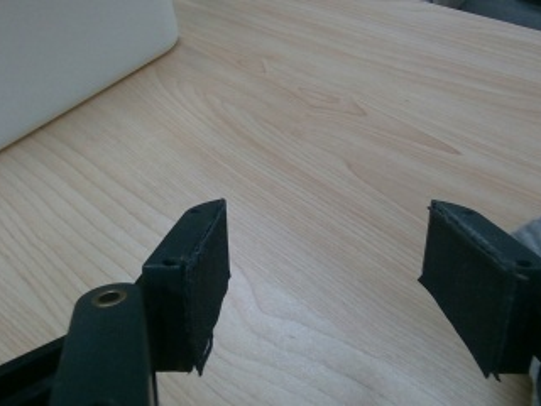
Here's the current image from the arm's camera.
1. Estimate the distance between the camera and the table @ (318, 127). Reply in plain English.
About 26.5 centimeters from the camera.
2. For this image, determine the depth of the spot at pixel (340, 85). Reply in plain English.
29.3 centimeters from the camera.
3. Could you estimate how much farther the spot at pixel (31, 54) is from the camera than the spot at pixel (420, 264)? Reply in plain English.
The spot at pixel (31, 54) is farther by 7.6 centimeters.
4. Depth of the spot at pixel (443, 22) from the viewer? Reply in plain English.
33.6 centimeters from the camera.
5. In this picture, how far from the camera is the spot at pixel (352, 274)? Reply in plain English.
19.3 centimeters, roughly.
